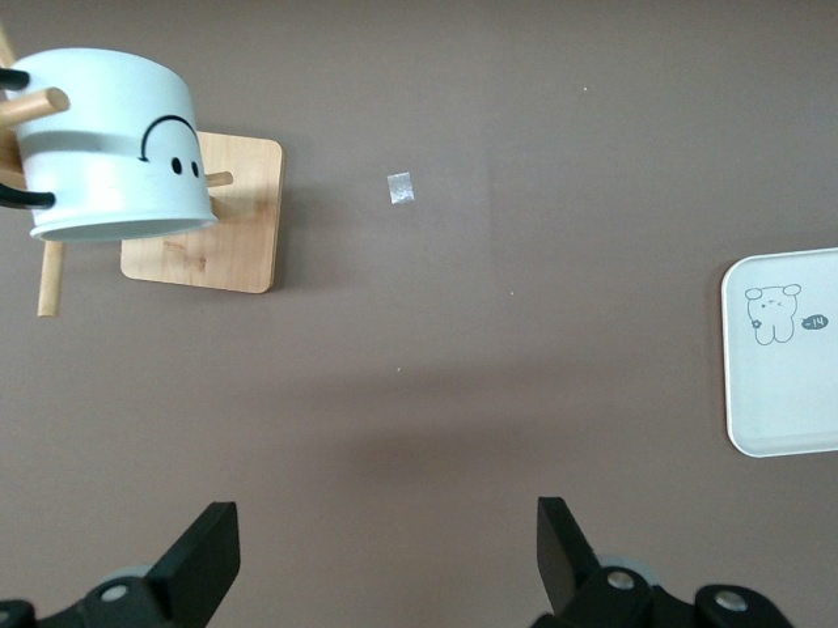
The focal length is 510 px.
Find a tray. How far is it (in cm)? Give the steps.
Position in the image: (778, 297)
Edges: (779, 254), (779, 454)
Size in pixels = 454 - 254 = 200 px
True size ~ 21.8 cm
Distance from the camera = focal length * true size / size in pixels = 510 * 21.8 / 200 = 55.6 cm
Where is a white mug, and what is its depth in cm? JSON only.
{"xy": [111, 164], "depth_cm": 25.7}
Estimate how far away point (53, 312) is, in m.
0.305
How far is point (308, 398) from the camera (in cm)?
55.4
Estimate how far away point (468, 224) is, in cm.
53.4
